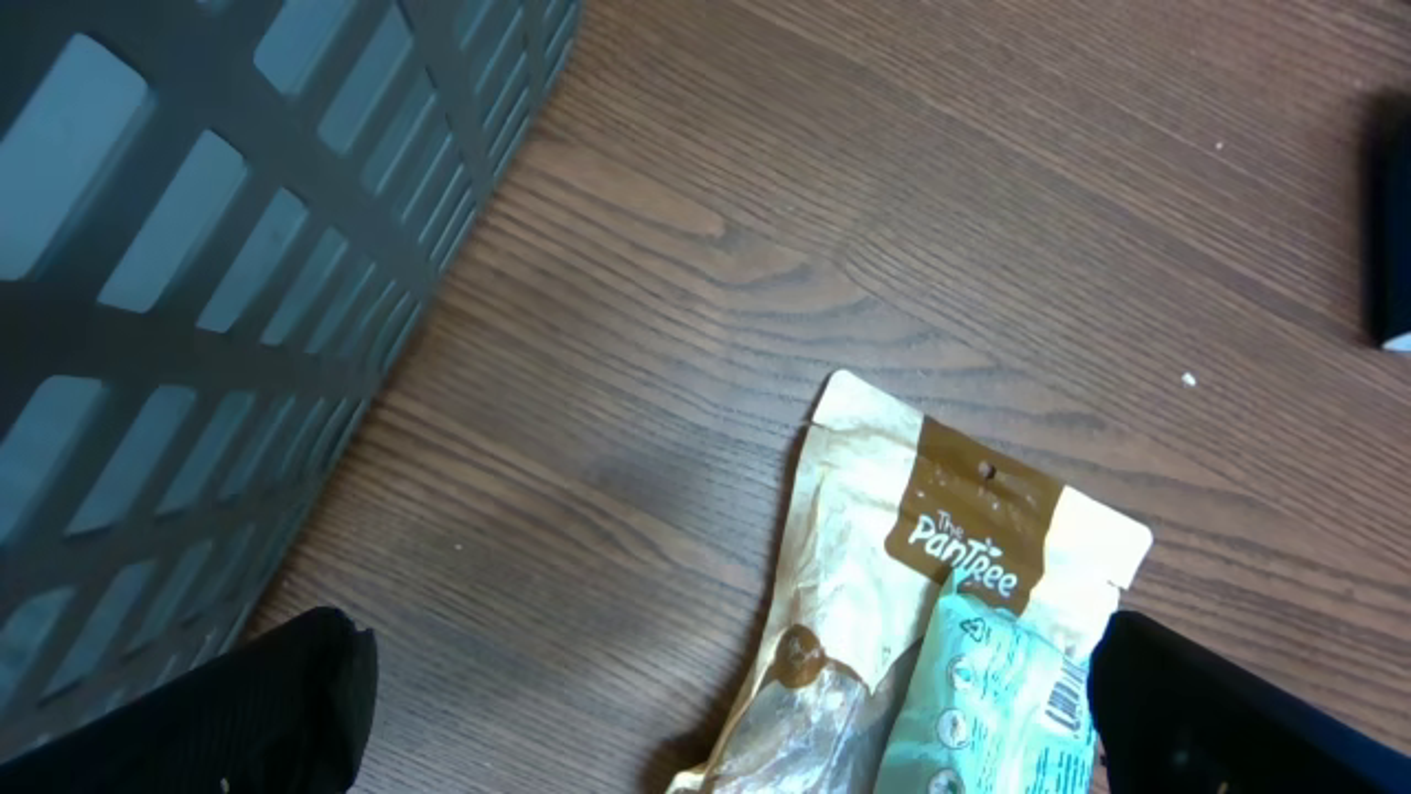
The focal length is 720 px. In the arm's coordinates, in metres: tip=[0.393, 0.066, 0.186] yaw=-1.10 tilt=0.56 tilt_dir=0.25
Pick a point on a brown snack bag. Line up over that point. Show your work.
Brown snack bag: pixel (918, 508)
Spot straight below the gripper: (641, 525)
Gap right in the image ≈ 0.107 m
Gap up in the image ≈ 0.008 m
Image right, in the arm's axes = (cos(yaw), sin(yaw)) = (cos(-1.10), sin(-1.10)) = (0.454, -0.891)
Image up, in the arm's axes = (-sin(yaw), cos(yaw)) = (0.891, 0.454)
Move = gap right × image right + gap up × image up = 0.107 × (0.454, -0.891) + 0.008 × (0.891, 0.454) = (0.056, -0.092) m
New position = tip + move = (0.393, 0.066) + (0.056, -0.092) = (0.449, -0.026) m
Distance to move = √(0.056² + (-0.092)²) = 0.108 m
Lined up before the move (within 0.02 m)? 0.108 ≥ 0.02, so no
